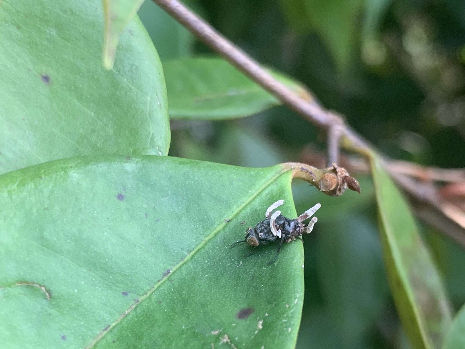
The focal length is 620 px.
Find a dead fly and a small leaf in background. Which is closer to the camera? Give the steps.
Dead fly: pixel (279, 228), depth ~ 6.0 cm
Small leaf in background: pixel (216, 89), depth ~ 10.3 cm
Comparison: 6.0 < 10.3
Answer: dead fly
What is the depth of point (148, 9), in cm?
11.4
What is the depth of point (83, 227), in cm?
5.6
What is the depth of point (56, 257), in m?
0.054
